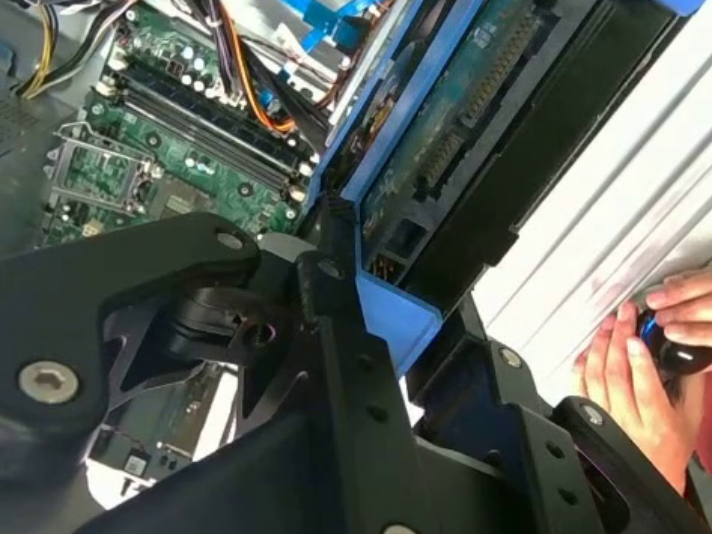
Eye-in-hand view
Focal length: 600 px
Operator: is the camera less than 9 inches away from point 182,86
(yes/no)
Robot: No
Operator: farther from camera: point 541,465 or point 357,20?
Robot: Point 357,20
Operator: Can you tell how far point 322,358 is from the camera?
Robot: 3.4 inches
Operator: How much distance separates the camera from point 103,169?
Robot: 17.6 inches
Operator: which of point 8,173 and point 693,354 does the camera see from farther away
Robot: Point 693,354
